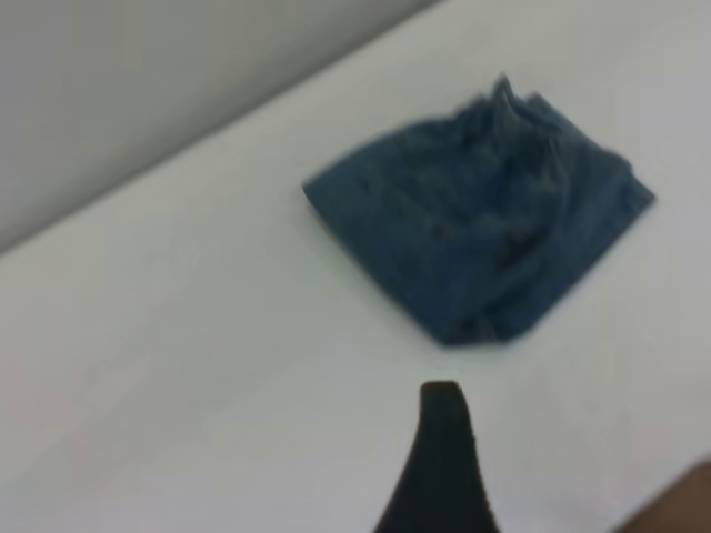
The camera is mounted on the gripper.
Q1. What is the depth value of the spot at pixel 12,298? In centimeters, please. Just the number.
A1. 61.5

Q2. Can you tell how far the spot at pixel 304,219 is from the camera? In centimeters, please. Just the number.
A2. 63.4

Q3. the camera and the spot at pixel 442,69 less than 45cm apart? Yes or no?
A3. No.

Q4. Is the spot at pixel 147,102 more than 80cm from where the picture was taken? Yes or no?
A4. No.

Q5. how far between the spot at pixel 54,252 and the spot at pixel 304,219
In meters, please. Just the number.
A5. 0.234

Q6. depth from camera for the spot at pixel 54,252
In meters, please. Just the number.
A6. 0.639

